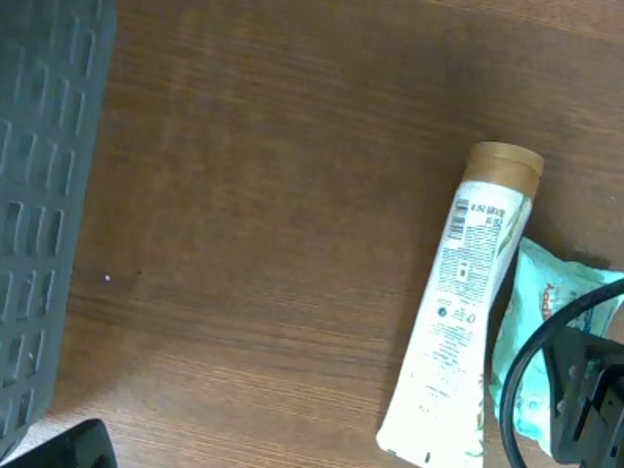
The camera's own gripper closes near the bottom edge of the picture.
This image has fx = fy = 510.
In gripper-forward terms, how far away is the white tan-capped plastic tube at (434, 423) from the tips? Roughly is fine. I'd say 18 centimetres.
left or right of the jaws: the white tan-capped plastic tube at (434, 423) Pretty sure it's right.
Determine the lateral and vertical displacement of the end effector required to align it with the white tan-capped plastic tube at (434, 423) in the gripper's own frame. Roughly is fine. Go 4 centimetres to the right and 16 centimetres down.
